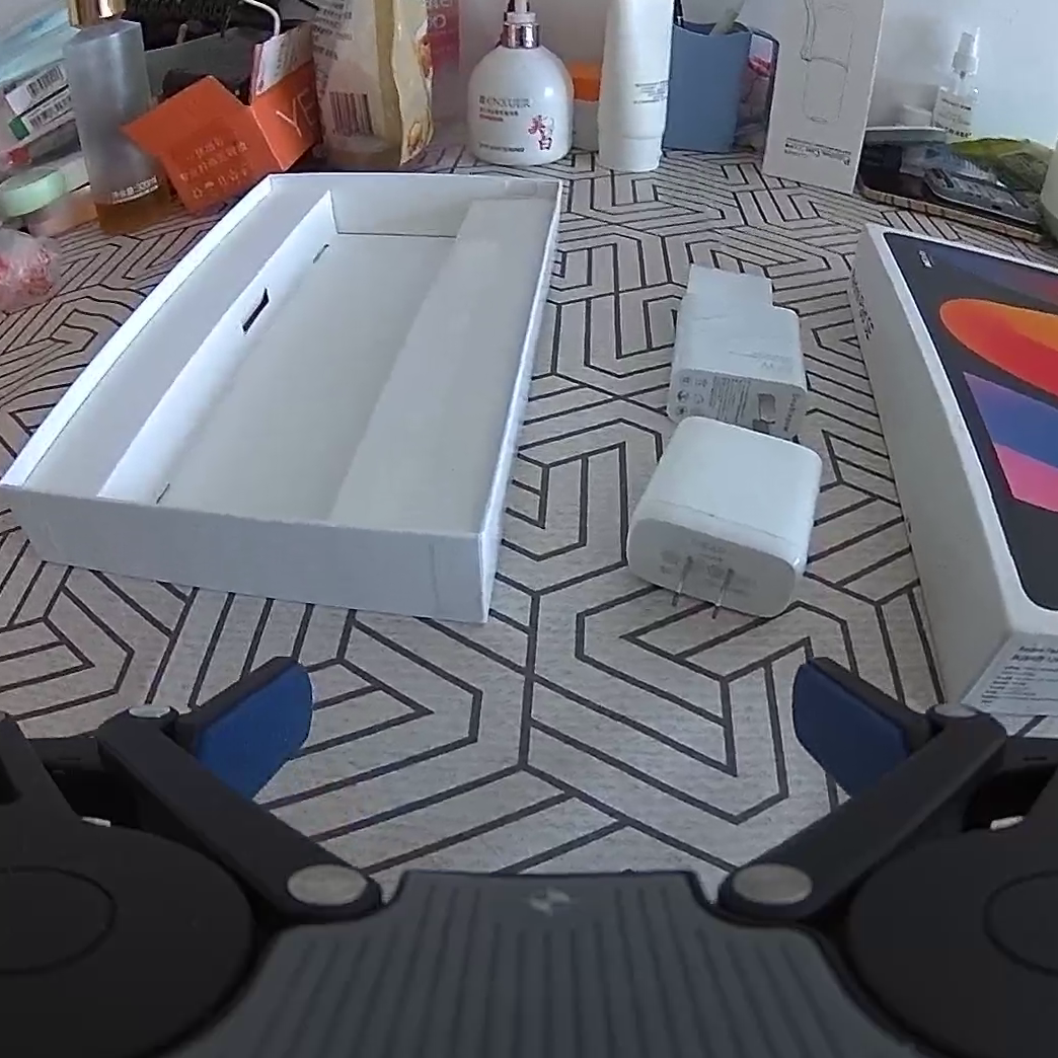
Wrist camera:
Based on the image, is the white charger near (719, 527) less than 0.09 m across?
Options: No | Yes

Yes

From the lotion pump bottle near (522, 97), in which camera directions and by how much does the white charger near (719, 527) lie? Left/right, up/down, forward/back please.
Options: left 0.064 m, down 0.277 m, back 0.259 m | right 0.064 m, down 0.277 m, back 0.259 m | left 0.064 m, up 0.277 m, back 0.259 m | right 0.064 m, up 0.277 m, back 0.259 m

right 0.064 m, down 0.277 m, back 0.259 m

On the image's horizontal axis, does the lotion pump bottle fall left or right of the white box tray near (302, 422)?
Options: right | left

right

